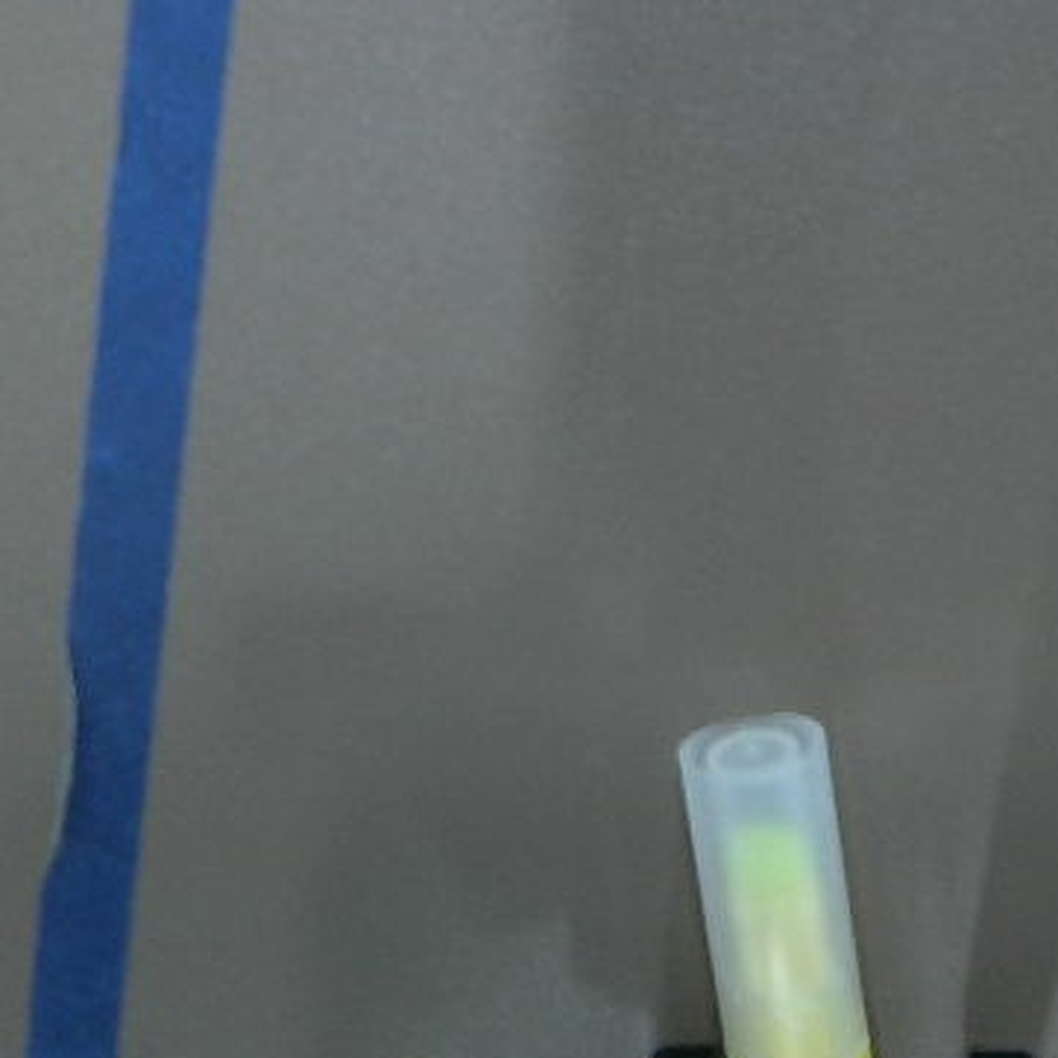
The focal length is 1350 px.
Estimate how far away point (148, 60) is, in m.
0.135
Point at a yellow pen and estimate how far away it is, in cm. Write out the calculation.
Location: (757, 778)
Edge pixels: (706, 924), (848, 904)
Apparent size = sqrt((848 - 706)**2 + (924 - 904)**2) = 143 px
Actual size ~ 1.5 cm
Depth = focal length * actual size / apparent size = 1350 * 1.5 / 143 = 14.2 cm
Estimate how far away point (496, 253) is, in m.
0.139
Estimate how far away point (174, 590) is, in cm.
14.4
